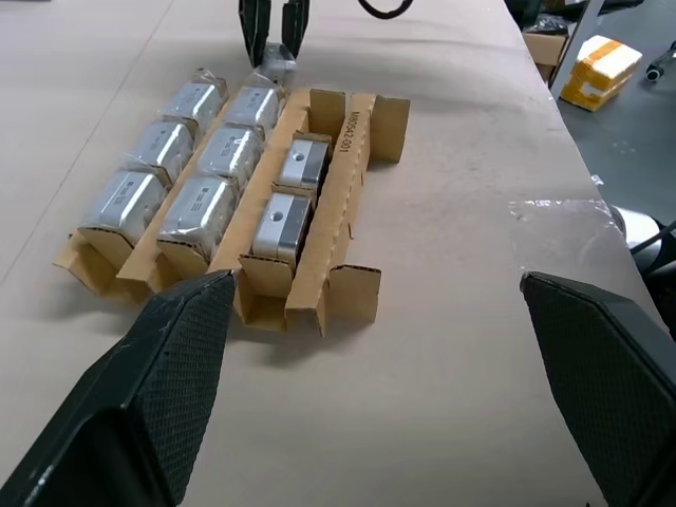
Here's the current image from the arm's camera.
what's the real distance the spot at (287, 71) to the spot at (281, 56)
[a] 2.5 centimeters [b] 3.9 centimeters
[a]
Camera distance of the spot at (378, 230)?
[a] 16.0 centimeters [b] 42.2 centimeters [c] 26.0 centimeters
[c]
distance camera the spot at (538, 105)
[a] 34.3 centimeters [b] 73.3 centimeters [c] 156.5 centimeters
[a]
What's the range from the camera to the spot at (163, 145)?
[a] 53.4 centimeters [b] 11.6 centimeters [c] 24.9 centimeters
[c]
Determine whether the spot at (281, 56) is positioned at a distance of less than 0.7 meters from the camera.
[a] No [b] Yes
[b]
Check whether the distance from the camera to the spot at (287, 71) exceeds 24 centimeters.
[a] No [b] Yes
[b]
